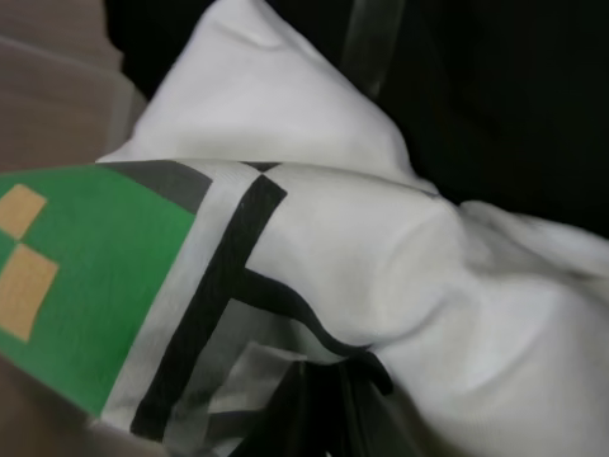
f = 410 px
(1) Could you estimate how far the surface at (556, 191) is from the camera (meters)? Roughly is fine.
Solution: 0.14 m.
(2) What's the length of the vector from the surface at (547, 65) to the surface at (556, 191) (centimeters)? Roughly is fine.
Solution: 4 cm.
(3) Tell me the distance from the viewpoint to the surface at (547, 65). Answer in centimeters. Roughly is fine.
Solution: 14 cm.
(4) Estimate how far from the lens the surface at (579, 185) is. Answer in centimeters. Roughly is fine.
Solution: 14 cm.
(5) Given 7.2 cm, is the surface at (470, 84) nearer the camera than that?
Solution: No.
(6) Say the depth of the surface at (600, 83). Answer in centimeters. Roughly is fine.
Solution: 13 cm.
